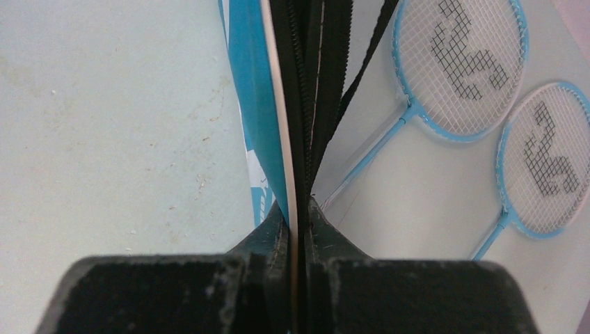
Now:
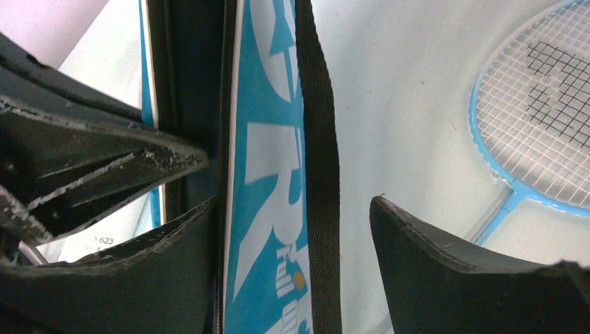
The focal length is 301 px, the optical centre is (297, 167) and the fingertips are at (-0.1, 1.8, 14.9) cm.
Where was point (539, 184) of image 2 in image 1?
[425, 105]
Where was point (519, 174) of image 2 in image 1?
[416, 93]
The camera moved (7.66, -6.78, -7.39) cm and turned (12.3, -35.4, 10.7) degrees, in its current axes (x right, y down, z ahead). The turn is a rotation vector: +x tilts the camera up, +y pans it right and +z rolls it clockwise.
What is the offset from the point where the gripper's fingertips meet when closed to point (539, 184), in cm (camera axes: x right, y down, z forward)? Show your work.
Match in image 1: (425, 105)
Lens distortion: small
Without the rotation = (425, 105) rotated by (-12.3, 35.4, -10.7) degrees = (744, 90)
Disparity in x = 744 − 539 = 205 px
Pixels from centre = 744 − 297 = 447 px
Depth = (focal length × move right − pixels from centre × move ahead) ÷ disparity = (301 × 7.66 − 447 × (-7.39)) ÷ 205 = (2305.66 − (-3303.33)) ÷ 205 = 5608.99 ÷ 205 = 27.4 cm
Right of the camera ≈ 22.4 cm
Down from the camera ≈ 1.5 cm
From the fingertips = (right, down, depth) − fingertips = (22.4, 1.5, 27.4) − (-0.1, 1.8, 14.9) = (22.5, -0.3, 12.5) cm
Would the fingertips close on that exact spot? no
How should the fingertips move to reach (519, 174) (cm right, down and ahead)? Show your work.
Match in image 1: (416, 93)
Lens distortion: small
Without the rotation = (416, 93) rotated by (-12.3, 35.4, -10.7) degrees = (712, 79)
Disparity in x = 712 − 519 = 193 px
Pixels from centre = 712 − 297 = 415 px
Depth = (focal length × move right − pixels from centre × move ahead) ÷ disparity = (301 × 7.66 − 415 × (-7.39)) ÷ 193 = (2305.66 − (-3066.85)) ÷ 193 = 5372.51 ÷ 193 = 27.8 cm
Right of the camera ≈ 20.8 cm
Down from the camera ≈ 0.6 cm
From the fingertips = (right, down, depth) − fingertips = (20.8, 0.6, 27.8) − (-0.1, 1.8, 14.9) = (20.9, -1.2, 12.9) cm
Would the fingertips close on that exact spot? no
